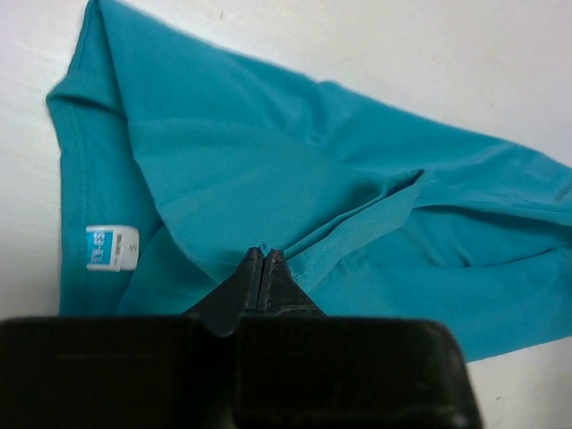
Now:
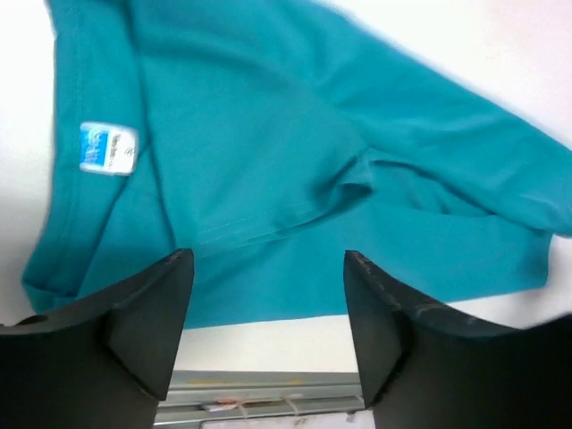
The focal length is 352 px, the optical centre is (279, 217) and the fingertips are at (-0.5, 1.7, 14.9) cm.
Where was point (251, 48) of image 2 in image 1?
[246, 123]
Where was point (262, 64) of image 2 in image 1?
[259, 134]
